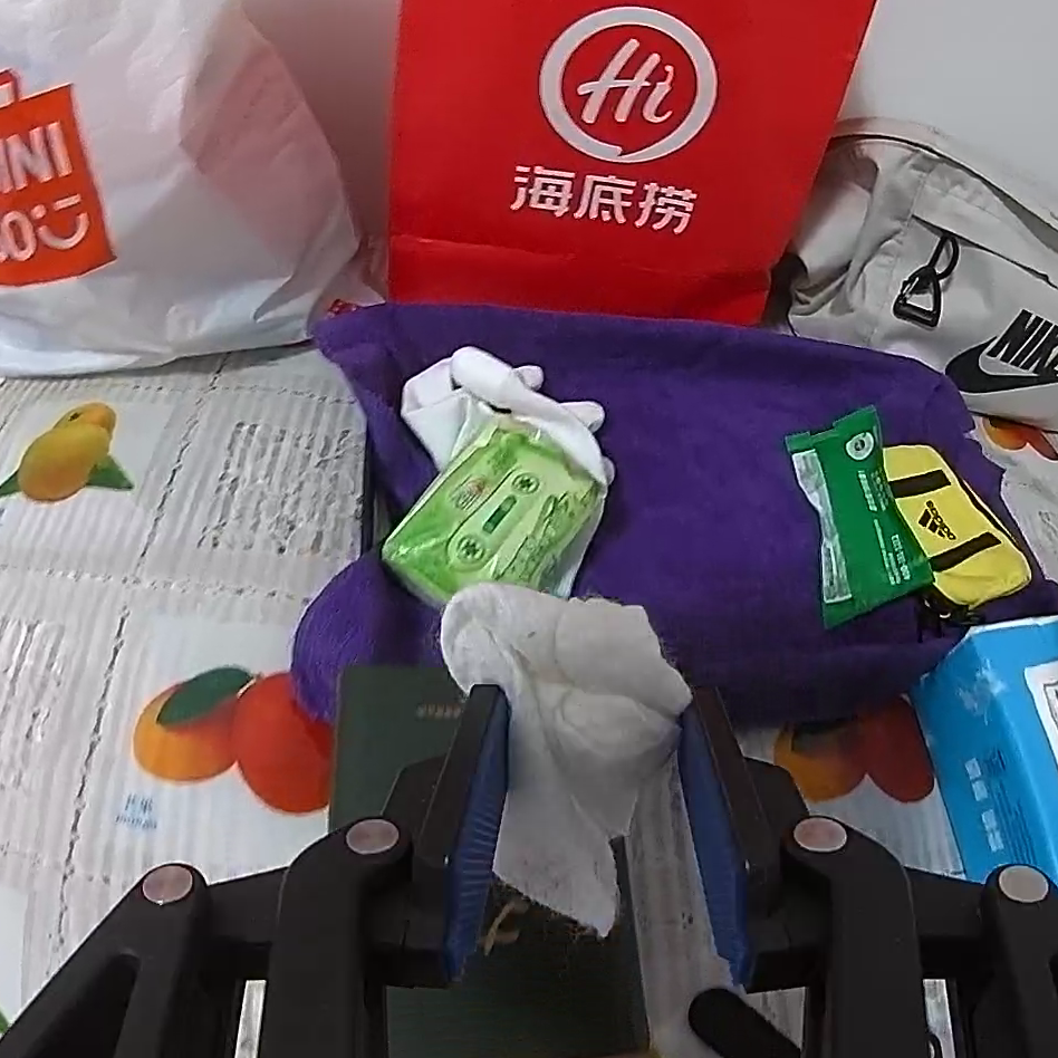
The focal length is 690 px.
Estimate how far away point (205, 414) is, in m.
0.30
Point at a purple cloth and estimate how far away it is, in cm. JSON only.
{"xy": [712, 535], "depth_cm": 31.7}
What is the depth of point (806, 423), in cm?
38.8
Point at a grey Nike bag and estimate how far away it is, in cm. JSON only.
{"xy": [929, 252], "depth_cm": 37.3}
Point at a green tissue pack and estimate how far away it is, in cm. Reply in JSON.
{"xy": [501, 515], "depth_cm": 24.2}
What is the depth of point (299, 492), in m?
0.29
